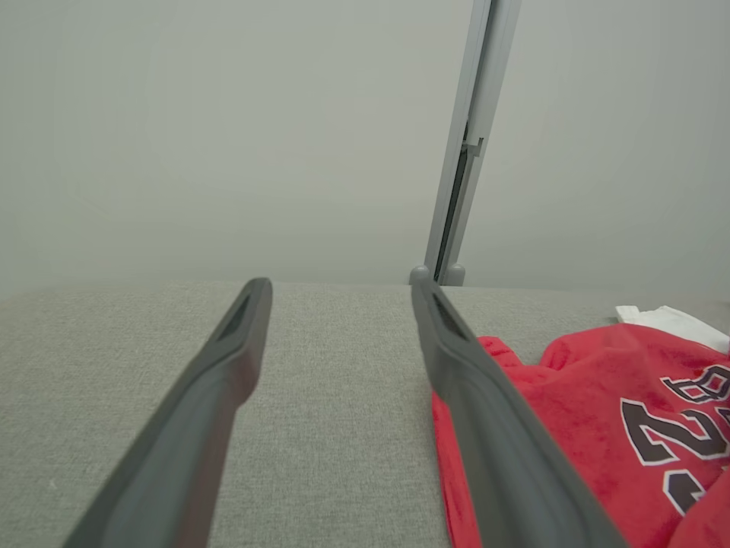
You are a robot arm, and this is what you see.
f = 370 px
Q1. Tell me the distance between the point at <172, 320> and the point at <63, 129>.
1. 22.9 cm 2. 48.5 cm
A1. 2.

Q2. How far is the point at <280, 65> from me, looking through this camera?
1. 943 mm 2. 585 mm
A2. 2.

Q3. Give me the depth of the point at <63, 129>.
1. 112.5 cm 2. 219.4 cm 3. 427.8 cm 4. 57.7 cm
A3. 4.

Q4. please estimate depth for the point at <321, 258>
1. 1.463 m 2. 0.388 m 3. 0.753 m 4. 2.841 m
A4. 3.

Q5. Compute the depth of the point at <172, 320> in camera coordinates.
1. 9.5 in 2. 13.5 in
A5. 2.

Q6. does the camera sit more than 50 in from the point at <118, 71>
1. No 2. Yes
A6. 1.

